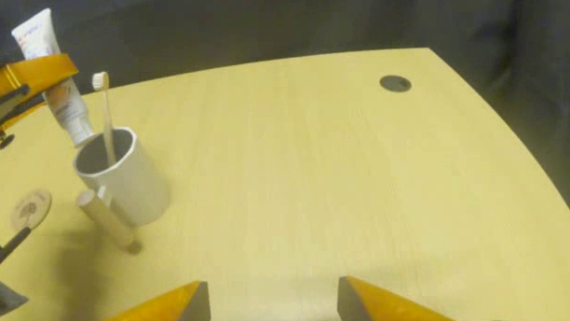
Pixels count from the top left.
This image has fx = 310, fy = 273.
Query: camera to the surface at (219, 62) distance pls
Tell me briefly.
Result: About 61.1 cm.
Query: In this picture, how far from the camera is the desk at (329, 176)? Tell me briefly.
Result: Roughly 35.4 cm.
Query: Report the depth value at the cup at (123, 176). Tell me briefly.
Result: About 27.0 cm.
